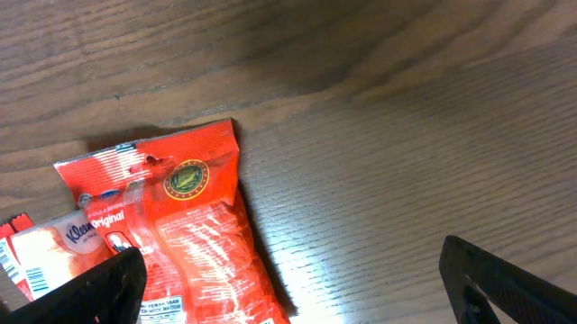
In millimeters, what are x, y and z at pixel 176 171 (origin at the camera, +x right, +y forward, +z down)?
(-69, 185, 7)

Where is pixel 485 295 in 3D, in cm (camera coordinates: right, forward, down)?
(5.2, 7.5, 3.5)

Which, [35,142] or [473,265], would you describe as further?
[35,142]

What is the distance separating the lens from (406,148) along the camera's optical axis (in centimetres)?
20.3

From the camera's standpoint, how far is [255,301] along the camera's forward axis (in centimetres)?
18.5

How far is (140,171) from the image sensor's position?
187 millimetres

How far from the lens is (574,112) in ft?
0.654

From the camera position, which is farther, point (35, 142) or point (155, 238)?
point (35, 142)

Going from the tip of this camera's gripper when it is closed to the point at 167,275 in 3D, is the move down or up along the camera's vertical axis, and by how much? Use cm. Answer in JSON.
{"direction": "down", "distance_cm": 4.0}

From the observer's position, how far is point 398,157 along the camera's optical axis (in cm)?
20.4

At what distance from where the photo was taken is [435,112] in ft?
0.657

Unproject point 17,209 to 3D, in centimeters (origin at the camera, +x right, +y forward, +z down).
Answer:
(-19.5, 21.0, 3.5)

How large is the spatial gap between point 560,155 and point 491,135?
50 mm

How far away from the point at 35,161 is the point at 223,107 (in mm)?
141

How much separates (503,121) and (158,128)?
9.43 inches

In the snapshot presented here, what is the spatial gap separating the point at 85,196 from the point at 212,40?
132 mm

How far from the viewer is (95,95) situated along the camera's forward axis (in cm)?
20.2

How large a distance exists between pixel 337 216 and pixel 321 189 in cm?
2.3

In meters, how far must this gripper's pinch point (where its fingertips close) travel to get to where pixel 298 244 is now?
0.119

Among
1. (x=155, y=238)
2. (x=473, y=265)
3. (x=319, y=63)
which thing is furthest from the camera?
(x=319, y=63)

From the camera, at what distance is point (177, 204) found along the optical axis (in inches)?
6.86

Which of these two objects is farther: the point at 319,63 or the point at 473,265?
the point at 319,63

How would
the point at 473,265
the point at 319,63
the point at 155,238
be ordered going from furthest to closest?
the point at 319,63 > the point at 155,238 > the point at 473,265

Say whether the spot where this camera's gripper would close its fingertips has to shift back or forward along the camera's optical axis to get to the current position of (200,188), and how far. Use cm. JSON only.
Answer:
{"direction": "forward", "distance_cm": 8.2}

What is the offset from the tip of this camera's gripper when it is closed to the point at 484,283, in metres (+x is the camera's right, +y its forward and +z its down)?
(0.051, -0.020, -0.003)

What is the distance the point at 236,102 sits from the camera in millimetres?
201

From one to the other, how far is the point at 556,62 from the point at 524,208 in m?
0.102
